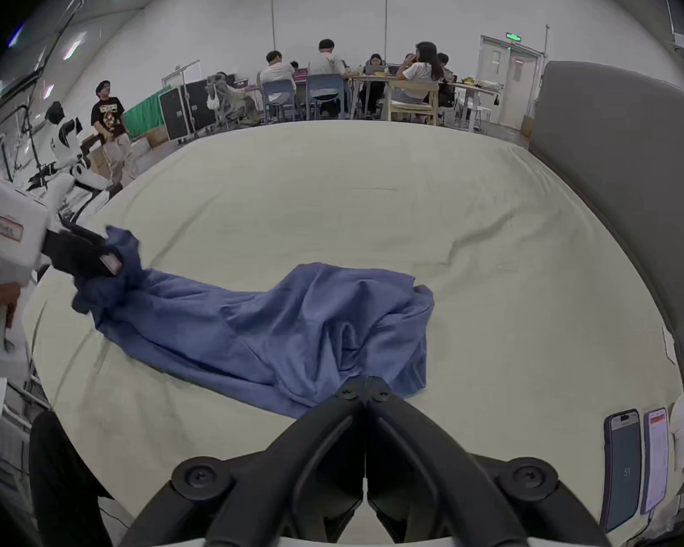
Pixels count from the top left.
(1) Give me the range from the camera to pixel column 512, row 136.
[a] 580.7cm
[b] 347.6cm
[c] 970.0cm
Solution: b
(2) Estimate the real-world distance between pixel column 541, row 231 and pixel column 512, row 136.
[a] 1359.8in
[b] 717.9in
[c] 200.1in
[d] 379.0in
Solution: c
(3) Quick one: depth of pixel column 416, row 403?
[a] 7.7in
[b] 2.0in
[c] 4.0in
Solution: a
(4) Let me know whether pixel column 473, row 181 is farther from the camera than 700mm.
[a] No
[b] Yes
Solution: a
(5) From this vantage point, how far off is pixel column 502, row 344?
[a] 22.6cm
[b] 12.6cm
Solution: a
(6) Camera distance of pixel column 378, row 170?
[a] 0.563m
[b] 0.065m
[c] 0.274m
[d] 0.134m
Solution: a
